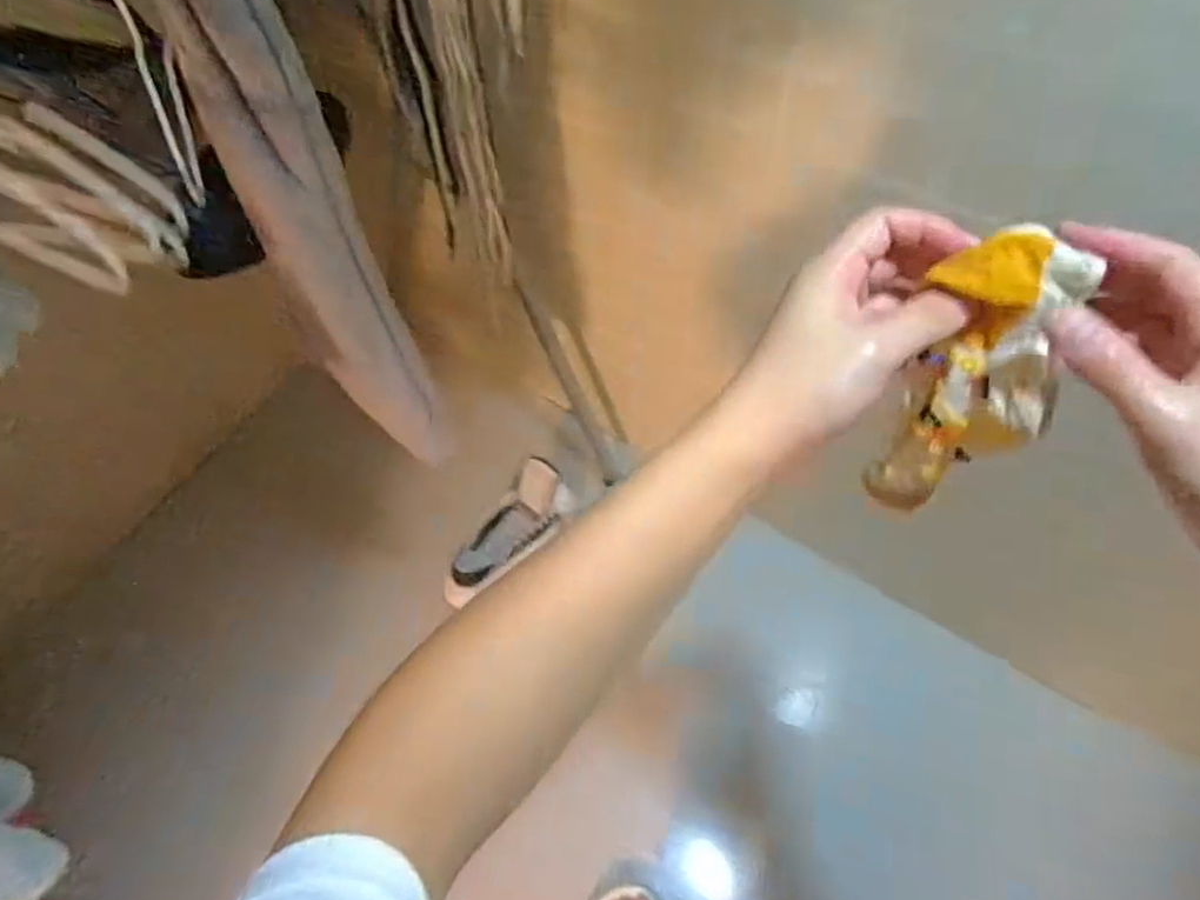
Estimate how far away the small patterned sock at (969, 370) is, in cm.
34.2
